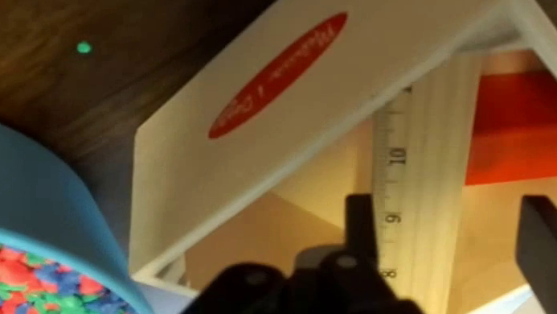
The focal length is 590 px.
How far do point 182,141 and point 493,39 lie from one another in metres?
0.106

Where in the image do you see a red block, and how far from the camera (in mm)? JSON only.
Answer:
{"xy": [527, 133], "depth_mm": 206}

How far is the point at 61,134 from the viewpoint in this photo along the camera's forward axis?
0.219 meters

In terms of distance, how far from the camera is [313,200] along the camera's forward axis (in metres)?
0.266

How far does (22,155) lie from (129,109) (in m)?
0.038

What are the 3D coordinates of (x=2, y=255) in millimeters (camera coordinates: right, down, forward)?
(-79, 29, 180)

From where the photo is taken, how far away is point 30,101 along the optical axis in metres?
0.206

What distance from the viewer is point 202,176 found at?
0.171 metres

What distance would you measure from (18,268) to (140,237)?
0.036 metres

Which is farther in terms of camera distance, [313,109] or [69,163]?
[69,163]

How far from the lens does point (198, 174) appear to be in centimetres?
17.4

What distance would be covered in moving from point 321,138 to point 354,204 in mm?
26

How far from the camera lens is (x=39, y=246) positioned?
0.154 meters

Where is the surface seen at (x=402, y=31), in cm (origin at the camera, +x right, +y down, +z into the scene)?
(2.8, -2.8, 13.0)

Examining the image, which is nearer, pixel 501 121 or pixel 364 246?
pixel 364 246

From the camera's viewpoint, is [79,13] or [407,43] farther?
[79,13]

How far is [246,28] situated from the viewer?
194mm

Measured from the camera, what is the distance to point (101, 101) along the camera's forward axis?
210 mm
